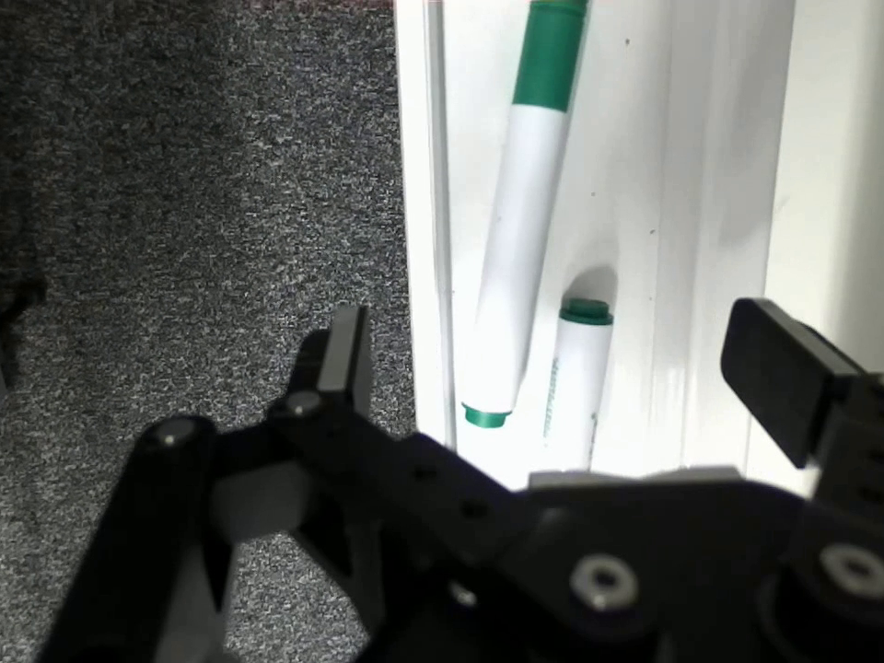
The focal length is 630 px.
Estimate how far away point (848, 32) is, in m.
0.45
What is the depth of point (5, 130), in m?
0.71
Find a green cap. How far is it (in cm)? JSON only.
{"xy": [587, 311], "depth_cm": 20.3}
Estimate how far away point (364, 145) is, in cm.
80.6
